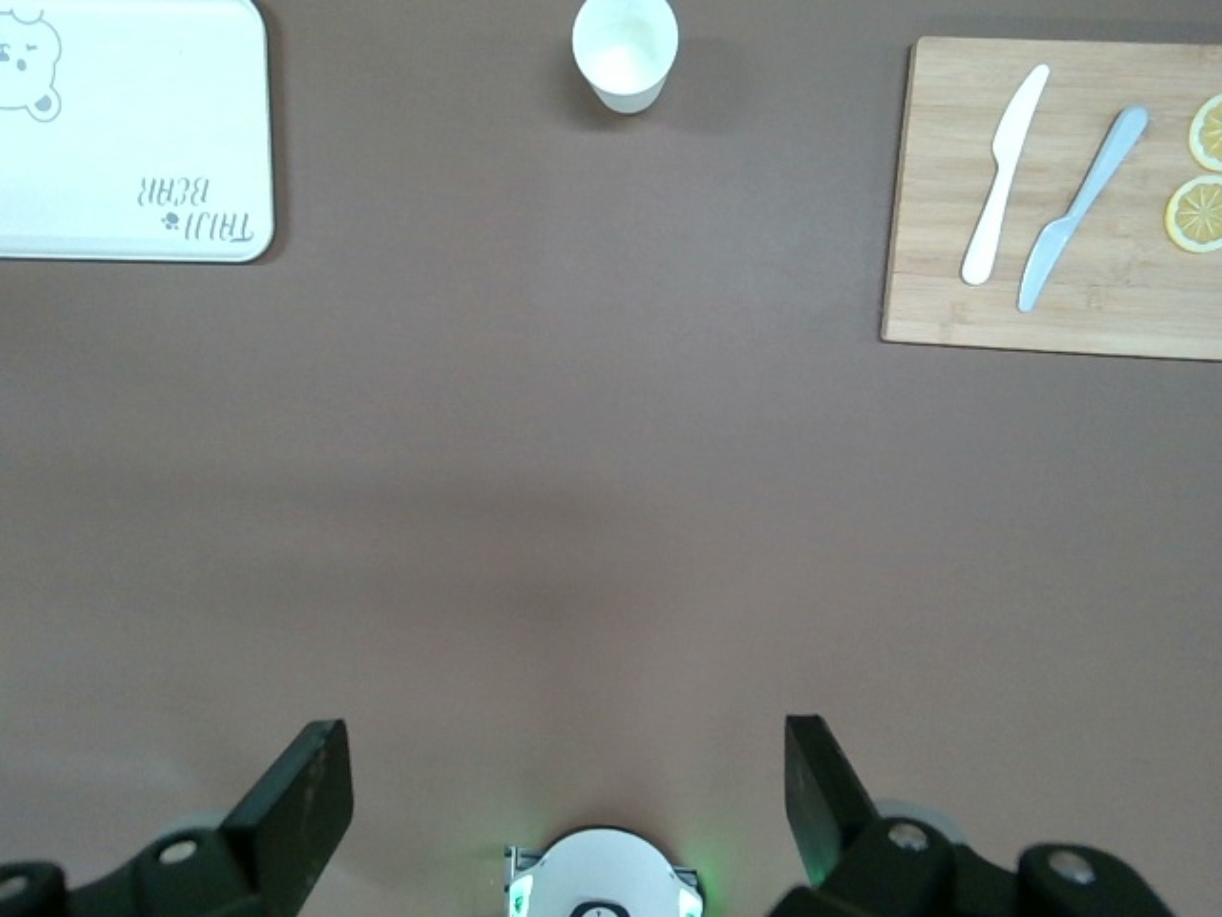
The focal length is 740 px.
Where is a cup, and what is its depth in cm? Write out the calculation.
Location: (625, 39)
Edges: (575, 57), (674, 57)
Size in pixels = 674 − 575 = 99 px
Actual size ≈ 7.2 cm
Distance = focal length × actual size ÷ size in pixels = 740 × 7.2 ÷ 99 = 53.8 cm
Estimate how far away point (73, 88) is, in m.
0.634
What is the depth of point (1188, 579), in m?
0.645
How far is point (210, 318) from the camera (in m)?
0.661
